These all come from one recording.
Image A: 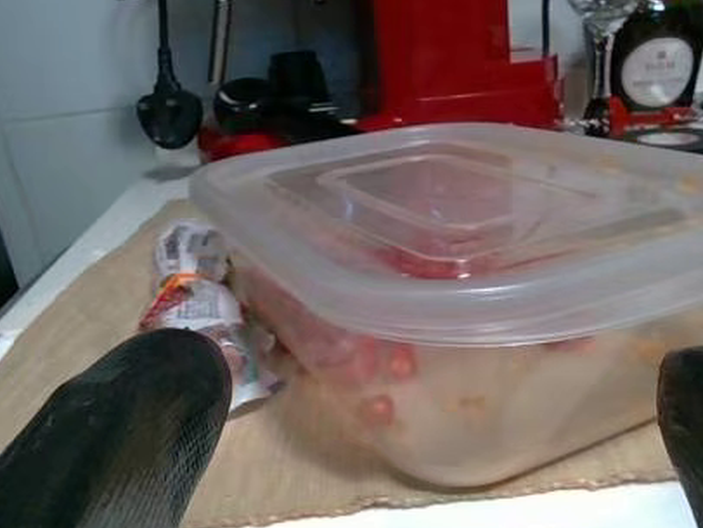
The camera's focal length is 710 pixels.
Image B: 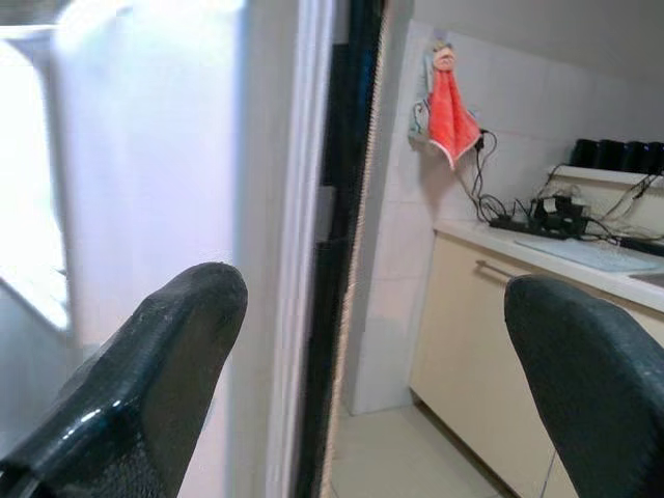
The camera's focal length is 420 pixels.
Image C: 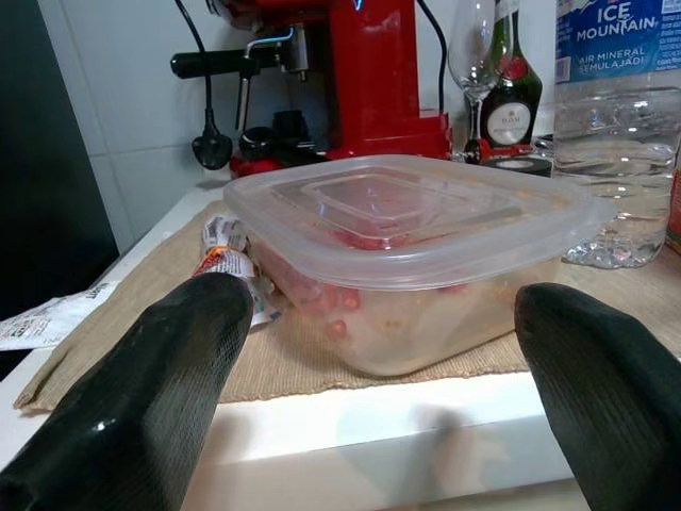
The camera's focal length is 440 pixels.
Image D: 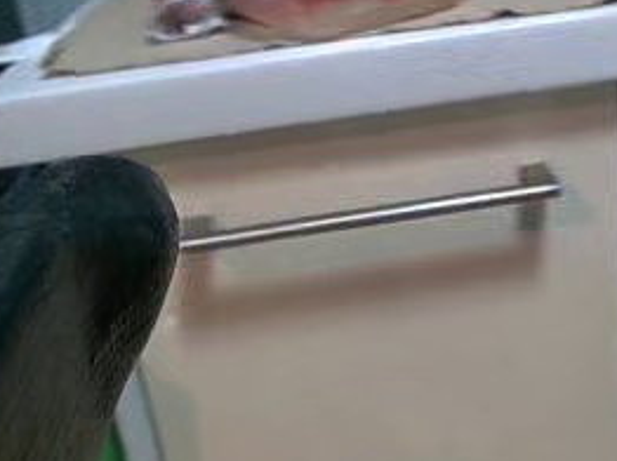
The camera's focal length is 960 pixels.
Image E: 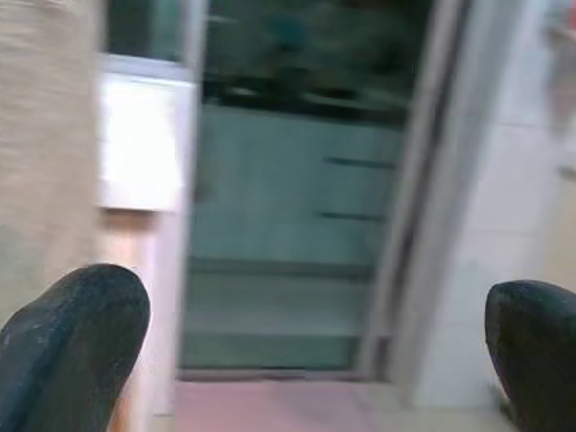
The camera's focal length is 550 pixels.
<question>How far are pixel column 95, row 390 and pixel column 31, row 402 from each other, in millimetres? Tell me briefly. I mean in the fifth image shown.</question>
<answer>Approximately 18 mm.</answer>
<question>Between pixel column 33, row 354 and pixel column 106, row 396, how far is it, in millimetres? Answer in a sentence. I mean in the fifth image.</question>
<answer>The distance is about 21 mm.</answer>
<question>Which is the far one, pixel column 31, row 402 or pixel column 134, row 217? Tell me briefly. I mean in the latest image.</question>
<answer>pixel column 134, row 217</answer>
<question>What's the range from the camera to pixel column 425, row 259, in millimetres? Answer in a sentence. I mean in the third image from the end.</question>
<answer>I'd say 134 mm.</answer>
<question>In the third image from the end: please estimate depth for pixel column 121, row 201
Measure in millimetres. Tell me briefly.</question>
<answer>645 mm from the camera.</answer>
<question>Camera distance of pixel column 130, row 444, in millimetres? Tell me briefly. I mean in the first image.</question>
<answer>Estimated at 72 mm.</answer>
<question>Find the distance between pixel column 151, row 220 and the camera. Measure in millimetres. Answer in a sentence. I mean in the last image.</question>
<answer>The depth is 642 mm.</answer>
